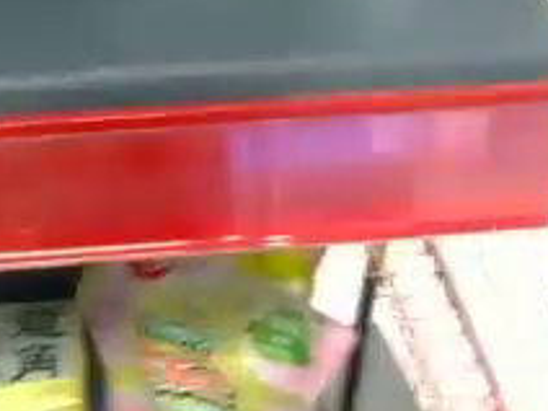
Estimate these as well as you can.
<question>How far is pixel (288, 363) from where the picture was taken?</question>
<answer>Somewhere near 46.1 centimetres.</answer>
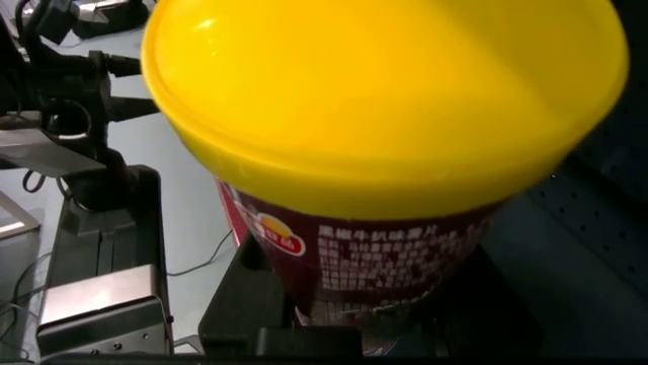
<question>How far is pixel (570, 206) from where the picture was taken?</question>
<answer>Somewhere near 32.8 centimetres.</answer>
